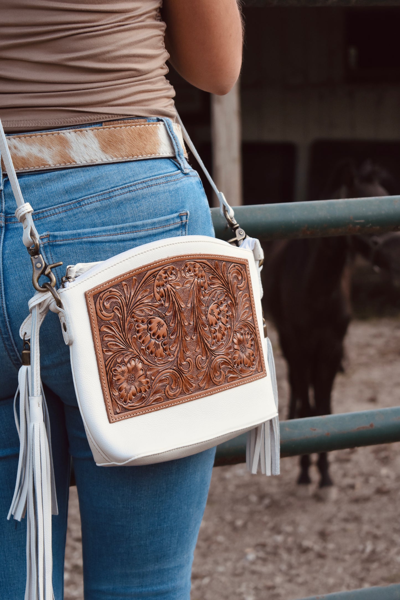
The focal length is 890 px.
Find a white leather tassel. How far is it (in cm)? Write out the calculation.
Position in the image: (23, 444)
Endpoints: (19, 520), (24, 365)
Span in the image = √((24 − 19)² + (520 − 365)²) = 155 px
Physical span ≈ 17.3 cm
Depth = focal length × physical span ÷ span in the image = 890 × 17.3 ÷ 155 = 99.3 cm
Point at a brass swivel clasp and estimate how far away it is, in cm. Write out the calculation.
Position in the image: (43, 271)
Endpoints: (34, 240), (58, 306)
Span in the image = √((58 − 34)² + (306 − 240)²) = 70 px
Physical span ≈ 7.4 cm
Depth = focal length × physical span ÷ span in the image = 890 × 7.4 ÷ 70 = 94.1 cm
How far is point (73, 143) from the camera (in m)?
0.99
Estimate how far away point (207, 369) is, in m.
1.04
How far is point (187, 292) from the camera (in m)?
1.03
